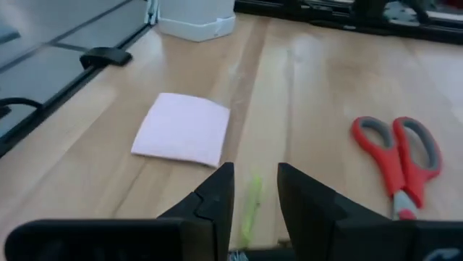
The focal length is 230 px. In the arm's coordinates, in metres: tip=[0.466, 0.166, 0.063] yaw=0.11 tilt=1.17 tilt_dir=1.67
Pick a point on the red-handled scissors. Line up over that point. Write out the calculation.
Red-handled scissors: at (407, 177)
Going straight down, the gripper lands at: (244, 233)
Gap right in the image ≈ 0.136 m
Gap up in the image ≈ 0.046 m
Image right, in the arm's axes = (cos(yaw), sin(yaw)) = (cos(0.11), sin(0.11)) = (0.994, 0.110)
Image up, in the arm's axes = (-sin(yaw), cos(yaw)) = (-0.110, 0.994)
Move = gap right × image right + gap up × image up = 0.136 × (0.994, 0.110) + 0.046 × (-0.110, 0.994) = (0.130, 0.061) m
Target = tip + move = (0.466, 0.166) + (0.130, 0.061) = (0.596, 0.227) m
Length of the move = √(0.130² + 0.061²) = 0.144 m
Already lined up (within 0.02 m)? 0.144 ≥ 0.02, so no
